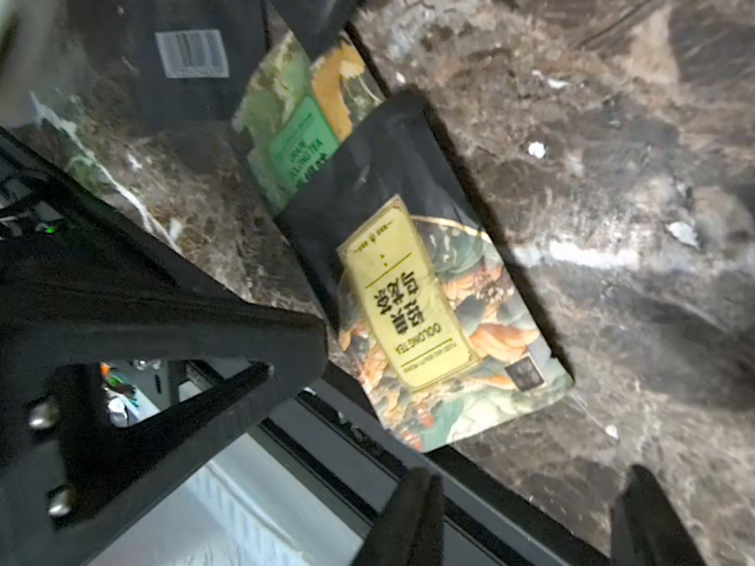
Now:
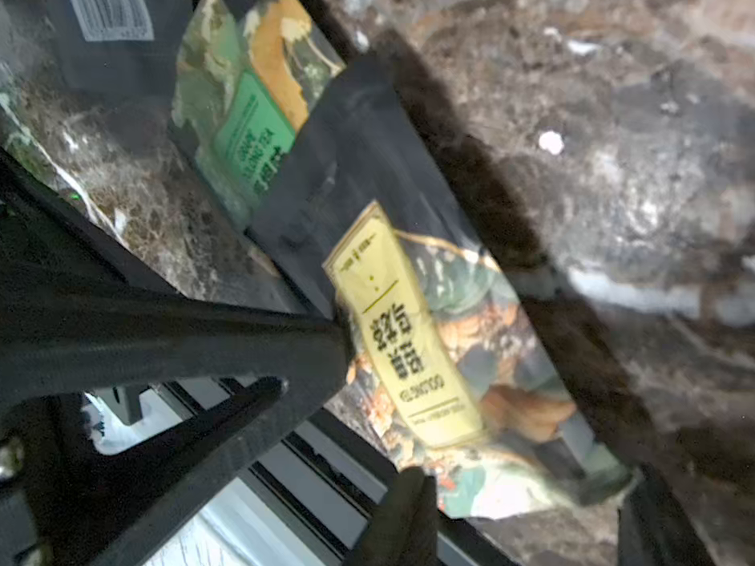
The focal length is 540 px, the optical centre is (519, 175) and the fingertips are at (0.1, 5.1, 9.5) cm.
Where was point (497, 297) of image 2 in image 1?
[488, 261]
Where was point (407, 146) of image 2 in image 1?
[430, 154]
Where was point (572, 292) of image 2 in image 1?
[552, 259]
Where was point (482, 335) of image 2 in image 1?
[475, 288]
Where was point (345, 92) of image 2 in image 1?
[385, 116]
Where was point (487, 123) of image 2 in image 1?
[492, 137]
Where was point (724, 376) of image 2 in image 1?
[657, 311]
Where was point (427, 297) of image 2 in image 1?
[435, 264]
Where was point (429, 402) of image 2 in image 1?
[425, 348]
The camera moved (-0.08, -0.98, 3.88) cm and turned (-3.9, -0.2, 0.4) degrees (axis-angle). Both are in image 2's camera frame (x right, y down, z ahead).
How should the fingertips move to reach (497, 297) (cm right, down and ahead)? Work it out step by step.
In image 1: (488, 261)
Lens distortion: small
With the camera's turn undone = (488, 261) rotated by (3.9, 0.2, -0.4) degrees = (491, 224)
Shift in y = 224 - 297 = -73 px
Pixels from centre = 224 - 175 = 49 px
Depth = (focal length * move down - pixels from centre * move ahead) / shift = (540 * (-0.98) - 49 * 3.88) / (-73) = (-529.2 - 190.12) / (-73) = -719.32 / (-73) = 9.9 cm
Right of the camera = (x - centre x) * depth / focal length = (497 - 519) * 9.9 / 540 = -0.4 cm
Down from the camera = (y - centre y) * depth / focal length = (297 - 175) * 9.9 / 540 = 2.2 cm
Offset = (right, down, depth) - fingertips = (-0.4, 2.2, 9.9) - (0.1, 5.1, 9.5) = (-0.5, -2.9, 0.4) cm
Is that point where the fingertips would close? no
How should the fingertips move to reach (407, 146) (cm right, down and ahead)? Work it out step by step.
In image 1: (430, 154)
Lens distortion: small
With the camera's turn undone = (430, 154) rotated by (3.9, 0.2, -0.4) degrees = (431, 118)
Shift in y = 118 - 146 = -28 px
Pixels from centre = 118 - 175 = -57 px
Depth = (focal length * move down - pixels from centre * move ahead) / shift = (540 * (-0.98) - (-57) * 3.88) / (-28) = (-529.2 - (-221.16)) / (-28) = -308.04 / (-28) = 11.0 cm
Right of the camera = (x - centre x) * depth / focal length = (407 - 519) * 11.0 / 540 = -2.3 cm
Down from the camera = (y - centre y) * depth / focal length = (146 - 175) * 11.0 / 540 = -0.6 cm
Offset = (right, down, depth) - fingertips = (-2.3, -0.6, 11.0) - (0.1, 5.1, 9.5) = (-2.4, -5.7, 1.5) cm
Is that point where the fingertips would close? no
